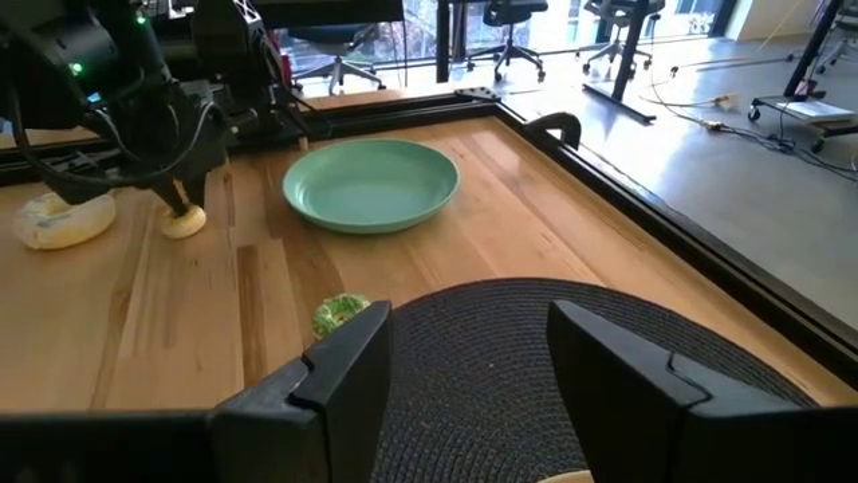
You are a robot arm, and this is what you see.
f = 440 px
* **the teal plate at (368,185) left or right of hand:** Left.
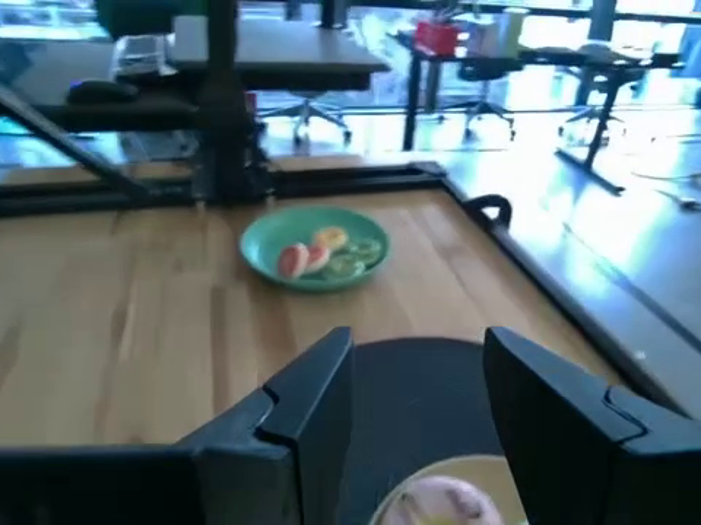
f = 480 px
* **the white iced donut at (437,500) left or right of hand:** Right.
